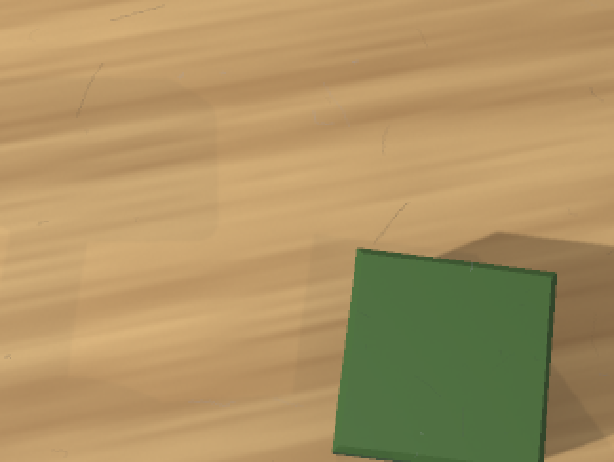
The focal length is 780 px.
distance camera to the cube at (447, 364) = 13.3 centimeters
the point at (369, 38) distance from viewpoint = 19.3 centimeters
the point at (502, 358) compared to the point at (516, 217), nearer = The point at (502, 358)
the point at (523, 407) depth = 13.1 centimeters
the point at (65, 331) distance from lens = 17.5 centimeters
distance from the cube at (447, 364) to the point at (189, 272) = 6.9 centimeters
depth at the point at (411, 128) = 18.6 centimeters
